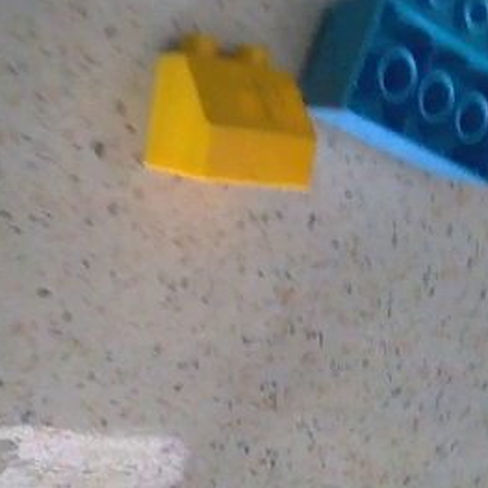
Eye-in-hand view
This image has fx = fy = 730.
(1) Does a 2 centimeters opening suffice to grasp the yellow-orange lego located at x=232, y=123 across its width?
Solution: No
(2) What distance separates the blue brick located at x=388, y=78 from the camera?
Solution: Around 19.3 centimeters
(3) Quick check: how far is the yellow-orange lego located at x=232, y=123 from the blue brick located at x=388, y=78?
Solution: Around 5.7 centimeters
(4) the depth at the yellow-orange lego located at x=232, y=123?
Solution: Around 16.6 centimeters
